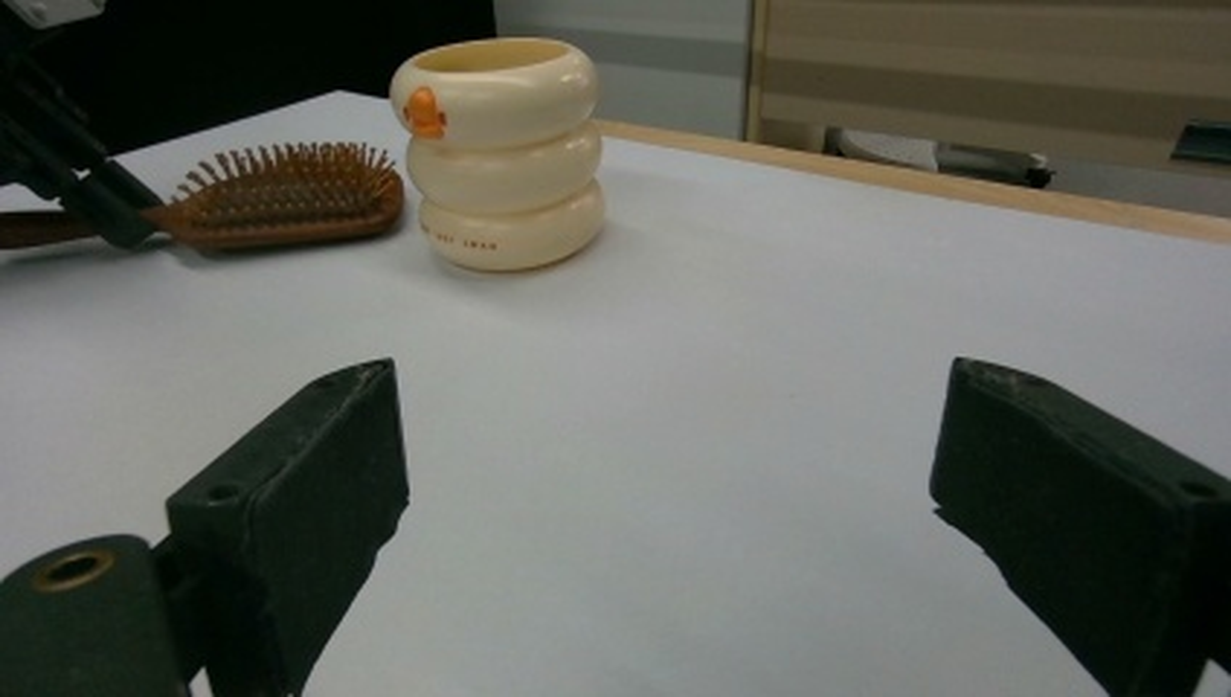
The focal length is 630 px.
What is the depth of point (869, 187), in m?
0.407
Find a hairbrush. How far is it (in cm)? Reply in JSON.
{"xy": [309, 193], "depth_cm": 36.4}
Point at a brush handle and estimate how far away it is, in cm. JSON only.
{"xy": [33, 227], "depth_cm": 36.1}
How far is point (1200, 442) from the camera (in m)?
0.217
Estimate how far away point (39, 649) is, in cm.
4.8
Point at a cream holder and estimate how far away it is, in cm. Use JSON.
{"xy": [495, 97], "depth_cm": 27.8}
